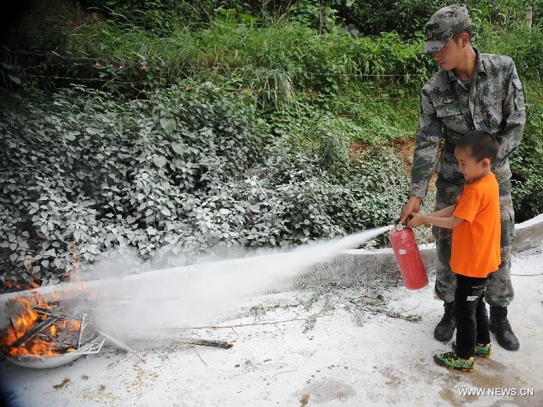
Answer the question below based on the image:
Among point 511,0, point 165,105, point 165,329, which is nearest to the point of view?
point 165,329

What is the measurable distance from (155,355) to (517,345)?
2544mm

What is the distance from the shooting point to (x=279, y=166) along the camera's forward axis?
5042 millimetres

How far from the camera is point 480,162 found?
2.40m

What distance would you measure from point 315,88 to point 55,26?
3929 mm

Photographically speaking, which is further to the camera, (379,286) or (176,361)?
(379,286)

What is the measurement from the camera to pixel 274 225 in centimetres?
435

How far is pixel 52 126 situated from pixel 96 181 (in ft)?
2.38

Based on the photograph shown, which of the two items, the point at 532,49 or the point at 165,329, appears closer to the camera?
the point at 165,329

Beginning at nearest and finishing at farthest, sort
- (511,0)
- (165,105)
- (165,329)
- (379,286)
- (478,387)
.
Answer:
(478,387) < (165,329) < (379,286) < (165,105) < (511,0)

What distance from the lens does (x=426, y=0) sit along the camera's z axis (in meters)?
8.79

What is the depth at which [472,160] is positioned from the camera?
2.40 meters

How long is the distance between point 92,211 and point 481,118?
3.50 m

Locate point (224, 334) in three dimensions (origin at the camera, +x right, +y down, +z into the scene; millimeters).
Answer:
(-364, 1023, 3159)

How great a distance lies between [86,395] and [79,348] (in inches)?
15.4

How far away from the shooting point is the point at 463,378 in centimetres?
256

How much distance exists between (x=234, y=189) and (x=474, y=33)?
22.3 ft

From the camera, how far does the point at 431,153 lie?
2925 mm

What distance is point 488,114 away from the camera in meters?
2.67

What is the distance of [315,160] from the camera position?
512cm

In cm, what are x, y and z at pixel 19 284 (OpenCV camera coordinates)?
(-229, 73, 370)

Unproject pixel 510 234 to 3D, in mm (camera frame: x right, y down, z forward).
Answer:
(1646, 213, 2778)
